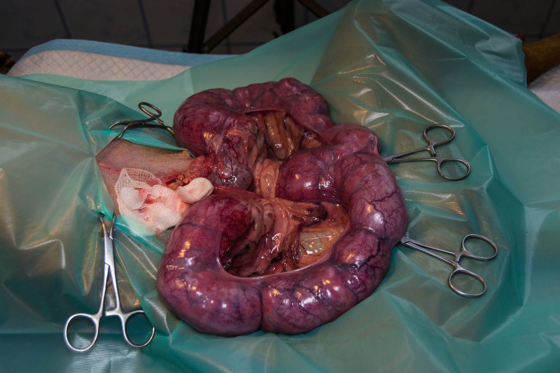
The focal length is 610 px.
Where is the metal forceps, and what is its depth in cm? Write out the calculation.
Position in the image: (102, 309)
Opposite edges: (88, 349), (114, 214)
Size in the image = sqrt((114 - 88)**2 + (349 - 214)**2) = 137 px
Physical size ~ 12.6 cm
Distance from the camera = focal length * physical size / size in the image = 610 * 12.6 / 137 = 56.1 cm
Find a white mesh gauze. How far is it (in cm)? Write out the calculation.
Position in the image: (156, 197)
Opposite edges: (115, 192), (211, 192)
Size in the image = 211 - 115 = 96 px
Physical size ~ 9.3 cm
Distance from the camera = focal length * physical size / size in the image = 610 * 9.3 / 96 = 59.1 cm
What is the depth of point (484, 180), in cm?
62.0
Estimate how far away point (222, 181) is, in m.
0.61
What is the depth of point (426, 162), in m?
0.66
